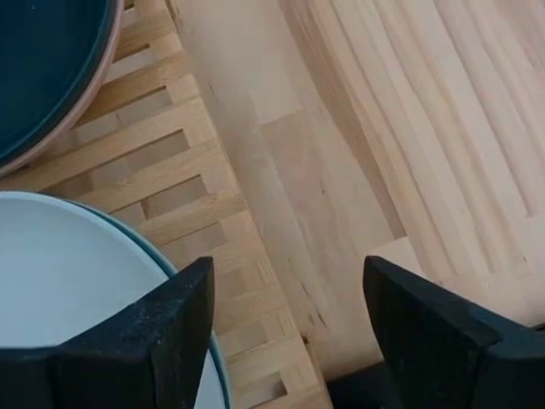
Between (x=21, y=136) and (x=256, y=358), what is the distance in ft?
0.505

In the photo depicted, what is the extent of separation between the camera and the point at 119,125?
0.196 meters

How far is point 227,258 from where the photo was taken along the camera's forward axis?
0.616 feet

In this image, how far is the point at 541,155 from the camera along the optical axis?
0.360m

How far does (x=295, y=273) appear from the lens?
354 millimetres

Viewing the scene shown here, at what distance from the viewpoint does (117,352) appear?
0.176 feet

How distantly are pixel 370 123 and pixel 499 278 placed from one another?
18.9cm

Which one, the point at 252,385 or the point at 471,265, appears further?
the point at 471,265

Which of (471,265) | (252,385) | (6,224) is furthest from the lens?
(471,265)

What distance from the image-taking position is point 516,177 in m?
0.359

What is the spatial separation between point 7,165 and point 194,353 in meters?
0.141

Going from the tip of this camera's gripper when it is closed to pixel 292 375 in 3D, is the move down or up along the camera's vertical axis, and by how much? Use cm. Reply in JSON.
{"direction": "down", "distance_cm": 6.5}

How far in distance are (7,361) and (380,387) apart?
345mm

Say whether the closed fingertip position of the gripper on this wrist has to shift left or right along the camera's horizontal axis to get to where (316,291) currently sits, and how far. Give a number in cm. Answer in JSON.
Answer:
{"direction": "right", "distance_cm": 3.5}

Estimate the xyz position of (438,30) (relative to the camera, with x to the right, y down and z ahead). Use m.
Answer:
(0.168, -0.176, 0.377)

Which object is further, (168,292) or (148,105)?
(148,105)

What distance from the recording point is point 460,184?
14.14 inches

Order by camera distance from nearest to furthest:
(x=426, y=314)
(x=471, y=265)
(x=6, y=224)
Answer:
(x=426, y=314), (x=6, y=224), (x=471, y=265)

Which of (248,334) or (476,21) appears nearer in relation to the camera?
(248,334)

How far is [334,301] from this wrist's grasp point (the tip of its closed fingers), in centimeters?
25.7

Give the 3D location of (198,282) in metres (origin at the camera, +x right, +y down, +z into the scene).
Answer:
(-0.017, 0.018, 0.085)

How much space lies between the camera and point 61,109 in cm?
16.1

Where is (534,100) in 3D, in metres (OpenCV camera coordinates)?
(0.255, -0.101, 0.366)

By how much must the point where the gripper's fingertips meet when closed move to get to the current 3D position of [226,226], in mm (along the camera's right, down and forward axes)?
(-30, -8, 80)

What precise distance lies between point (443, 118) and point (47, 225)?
35.2 cm

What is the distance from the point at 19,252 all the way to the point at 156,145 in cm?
8.1

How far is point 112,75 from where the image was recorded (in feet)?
0.652
